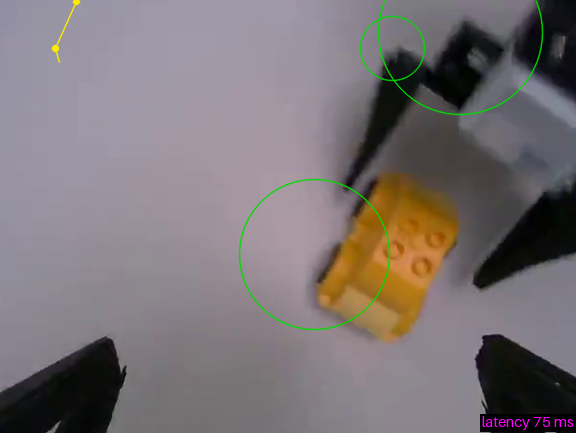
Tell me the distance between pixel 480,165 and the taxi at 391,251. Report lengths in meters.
It's about 0.113 meters.
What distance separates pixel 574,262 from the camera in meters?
I'd estimate 0.257 meters.
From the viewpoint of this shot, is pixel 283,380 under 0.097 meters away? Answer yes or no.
No.
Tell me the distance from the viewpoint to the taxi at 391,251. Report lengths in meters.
It's roughly 0.213 meters from the lens.
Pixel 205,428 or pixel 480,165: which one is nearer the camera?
Pixel 205,428 is closest.
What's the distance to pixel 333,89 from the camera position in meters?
Around 0.273 meters.
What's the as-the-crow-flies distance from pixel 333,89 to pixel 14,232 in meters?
It's about 0.236 meters.
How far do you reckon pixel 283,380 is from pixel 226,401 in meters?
About 0.037 meters.
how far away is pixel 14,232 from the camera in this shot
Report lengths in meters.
Maybe 0.244 meters.
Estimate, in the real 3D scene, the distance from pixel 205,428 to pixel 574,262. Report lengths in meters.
About 0.276 meters apart.
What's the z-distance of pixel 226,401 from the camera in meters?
Around 0.229 meters.
